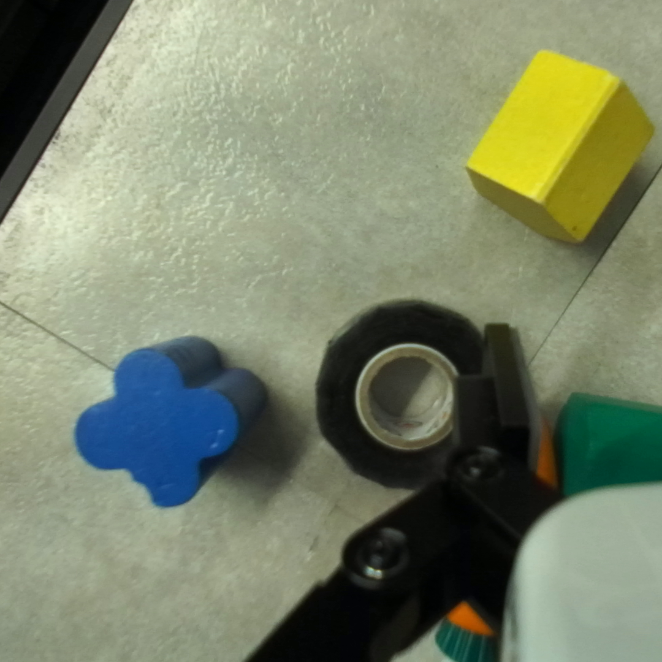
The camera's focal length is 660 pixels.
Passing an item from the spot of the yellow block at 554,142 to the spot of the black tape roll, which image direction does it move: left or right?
left
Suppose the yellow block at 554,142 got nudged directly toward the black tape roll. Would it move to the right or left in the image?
left
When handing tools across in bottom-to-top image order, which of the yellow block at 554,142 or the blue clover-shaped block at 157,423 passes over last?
the yellow block
